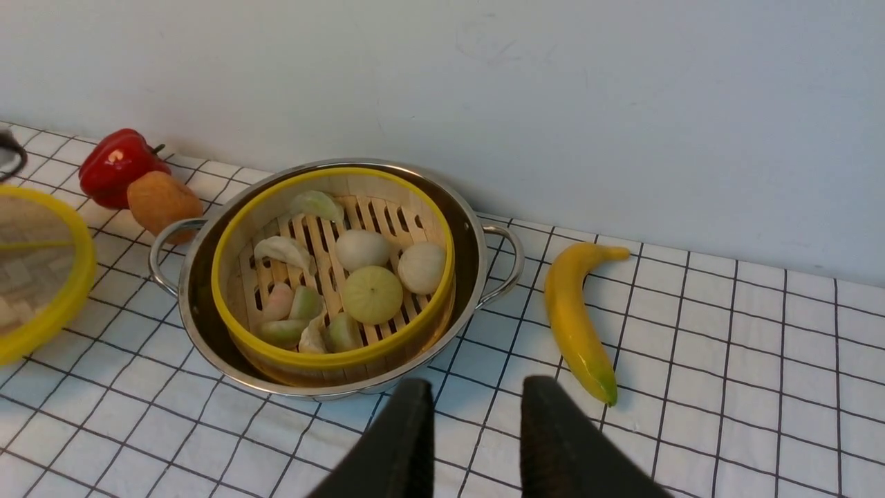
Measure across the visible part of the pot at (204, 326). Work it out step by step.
Actual span ≈ 27.7 cm
Edge pixels: (202, 355), (456, 193)
Span in pixels = √((456 − 202)² + (355 − 193)²) = 301 px
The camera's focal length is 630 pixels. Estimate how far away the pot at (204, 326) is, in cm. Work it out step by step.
Depth = focal length × actual span ÷ span in pixels = 630 × 27.7 ÷ 301 = 58.0 cm
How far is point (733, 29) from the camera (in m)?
0.487
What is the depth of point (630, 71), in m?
0.539
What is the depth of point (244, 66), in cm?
66.2
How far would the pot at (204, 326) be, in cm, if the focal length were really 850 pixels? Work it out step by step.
Depth = focal length × actual span ÷ span in pixels = 850 × 27.7 ÷ 301 = 78.2 cm
